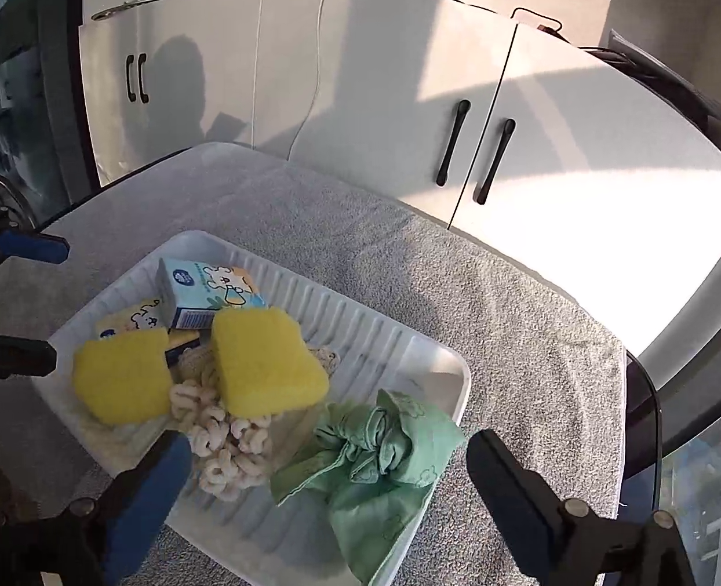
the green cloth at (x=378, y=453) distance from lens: 16.9 cm
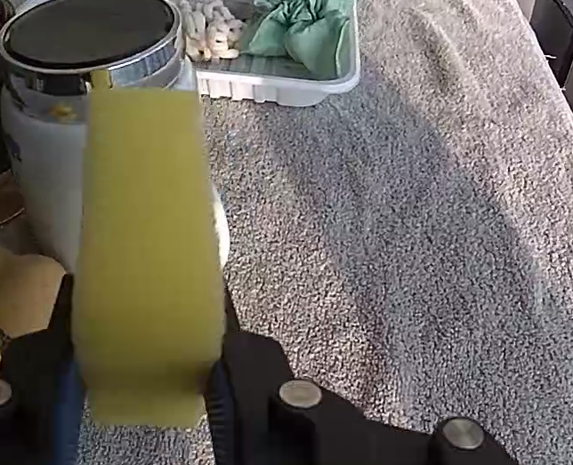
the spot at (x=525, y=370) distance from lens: 24.0 cm
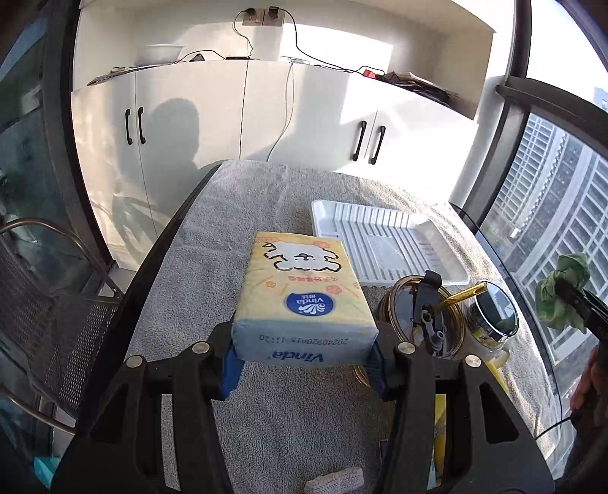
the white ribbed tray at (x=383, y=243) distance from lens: 41.0 cm
